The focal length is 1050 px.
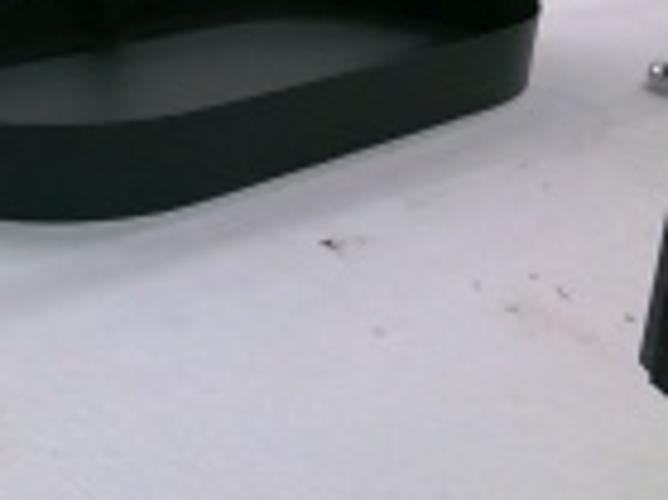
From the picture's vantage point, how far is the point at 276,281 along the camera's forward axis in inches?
11.00

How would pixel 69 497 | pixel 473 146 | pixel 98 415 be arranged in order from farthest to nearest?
pixel 473 146 > pixel 98 415 > pixel 69 497

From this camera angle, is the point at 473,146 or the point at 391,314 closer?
the point at 391,314

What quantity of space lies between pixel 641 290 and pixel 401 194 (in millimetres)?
73

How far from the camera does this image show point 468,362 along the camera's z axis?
0.842 feet

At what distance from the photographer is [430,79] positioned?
37.2cm

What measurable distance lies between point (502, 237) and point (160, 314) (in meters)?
0.107

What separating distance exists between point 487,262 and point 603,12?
0.298 meters

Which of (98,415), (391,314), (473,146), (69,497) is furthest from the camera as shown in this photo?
(473,146)

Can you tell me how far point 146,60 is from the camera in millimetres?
426

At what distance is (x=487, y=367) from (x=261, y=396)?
5.4 cm

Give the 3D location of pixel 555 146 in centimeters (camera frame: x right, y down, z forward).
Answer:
(7.3, -3.6, 38.3)

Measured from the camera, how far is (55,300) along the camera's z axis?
256mm

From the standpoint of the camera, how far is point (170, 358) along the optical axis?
0.790 ft

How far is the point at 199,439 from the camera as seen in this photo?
21.8 cm

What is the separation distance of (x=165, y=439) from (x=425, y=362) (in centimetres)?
6.7

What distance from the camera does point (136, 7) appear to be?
0.446 meters

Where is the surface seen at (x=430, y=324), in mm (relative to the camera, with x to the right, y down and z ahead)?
(21, 17, 270)

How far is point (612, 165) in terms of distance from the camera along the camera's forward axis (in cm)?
37.4

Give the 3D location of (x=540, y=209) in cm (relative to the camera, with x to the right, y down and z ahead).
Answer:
(5.9, -1.3, 33.6)

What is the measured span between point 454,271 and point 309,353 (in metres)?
0.059

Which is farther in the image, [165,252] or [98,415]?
[165,252]
